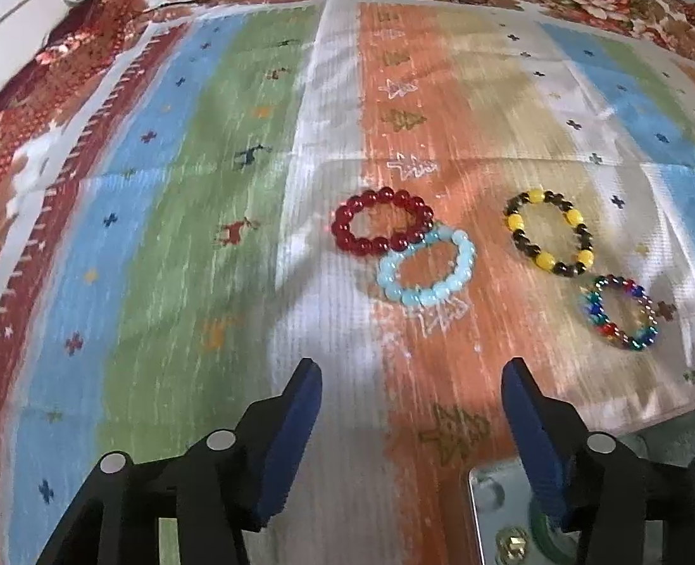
Input: depth from camera for the metal jewelry box at 504,537
Answer in centimeters.
Output: 11.7 cm
Input: Tell me by how much point 488,294 is farther from the camera than point 536,406. Answer in centimeters.
Output: 16.6 cm
Input: Estimate how far from the lens point 278,63 is. Answer in centimeters.
Output: 42.8 cm
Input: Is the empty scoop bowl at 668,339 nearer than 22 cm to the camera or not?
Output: not found
